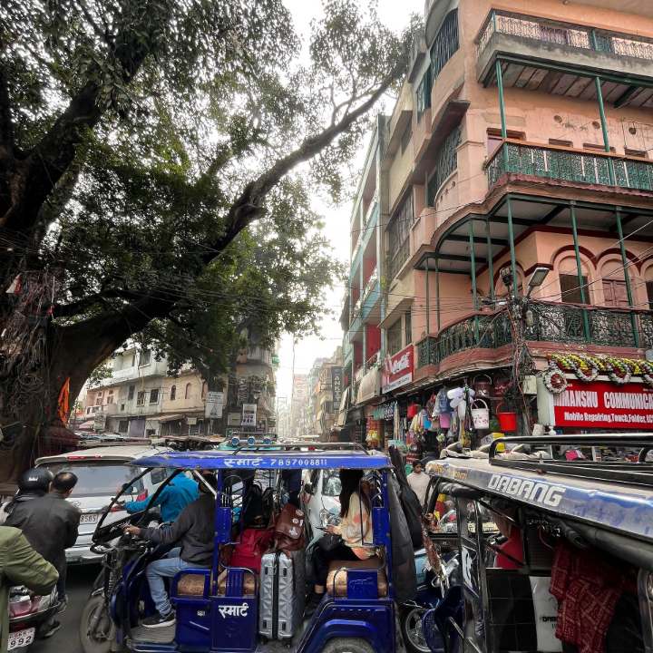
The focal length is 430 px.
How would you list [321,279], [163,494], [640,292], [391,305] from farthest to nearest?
[321,279] > [391,305] > [640,292] > [163,494]

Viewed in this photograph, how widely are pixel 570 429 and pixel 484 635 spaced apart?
766 cm

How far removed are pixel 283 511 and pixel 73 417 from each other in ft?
141

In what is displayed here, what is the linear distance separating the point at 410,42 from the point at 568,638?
1884cm

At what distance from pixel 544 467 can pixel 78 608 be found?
6.07 meters

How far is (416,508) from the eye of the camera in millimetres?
4211

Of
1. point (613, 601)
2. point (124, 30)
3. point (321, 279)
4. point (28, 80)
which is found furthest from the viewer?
point (321, 279)

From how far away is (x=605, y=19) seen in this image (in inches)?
571

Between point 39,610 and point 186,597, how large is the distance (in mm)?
1307

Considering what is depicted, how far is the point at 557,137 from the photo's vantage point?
43.4 feet

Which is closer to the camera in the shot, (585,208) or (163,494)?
(163,494)

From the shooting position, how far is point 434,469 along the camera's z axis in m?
3.55

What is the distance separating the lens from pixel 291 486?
6.15 metres

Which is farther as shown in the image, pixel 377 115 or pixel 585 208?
pixel 377 115

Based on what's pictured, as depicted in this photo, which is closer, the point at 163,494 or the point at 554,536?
the point at 554,536

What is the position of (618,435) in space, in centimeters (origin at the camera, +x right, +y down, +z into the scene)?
(151, 56, 220)

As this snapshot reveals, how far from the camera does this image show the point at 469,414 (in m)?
9.88

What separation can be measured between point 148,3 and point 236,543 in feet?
28.8

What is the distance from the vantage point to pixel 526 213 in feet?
36.7

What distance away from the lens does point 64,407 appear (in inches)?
476

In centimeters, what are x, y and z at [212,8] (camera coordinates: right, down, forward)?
(-241, -674, 902)

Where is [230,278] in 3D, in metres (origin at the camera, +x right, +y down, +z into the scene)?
(-3.91, -1.95, 17.41)

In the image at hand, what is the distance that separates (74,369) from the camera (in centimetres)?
1182
